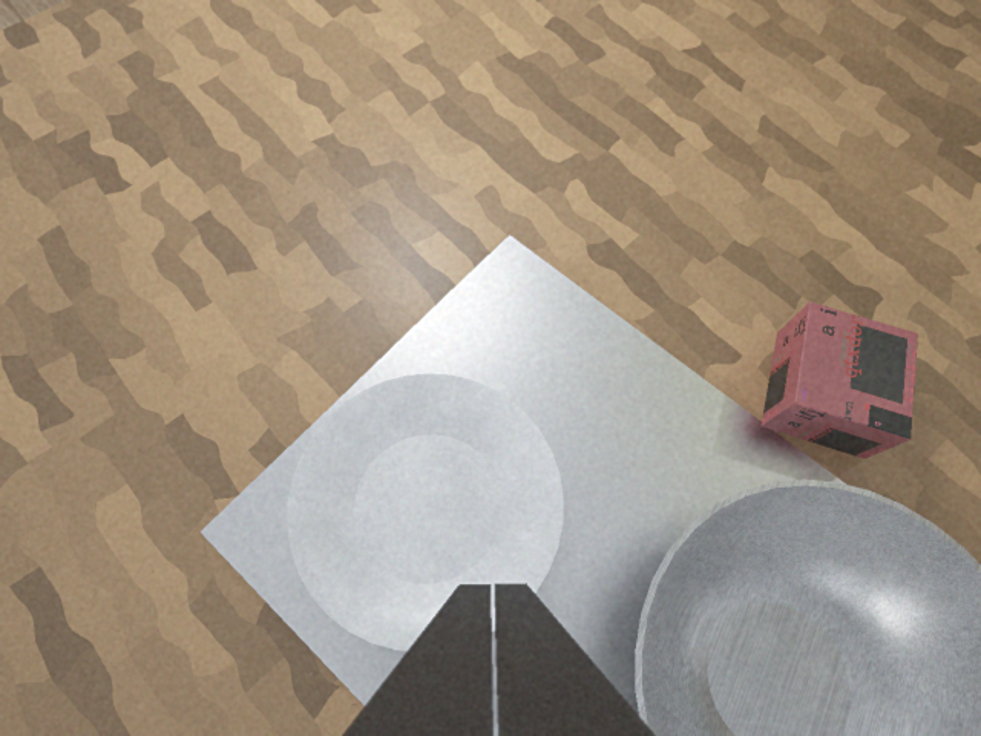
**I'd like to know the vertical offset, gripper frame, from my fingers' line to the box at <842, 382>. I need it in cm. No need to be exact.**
up by 4 centimeters

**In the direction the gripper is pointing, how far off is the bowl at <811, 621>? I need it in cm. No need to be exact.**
20 centimeters

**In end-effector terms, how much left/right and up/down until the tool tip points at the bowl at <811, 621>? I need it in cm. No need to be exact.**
right by 18 centimeters, down by 9 centimeters

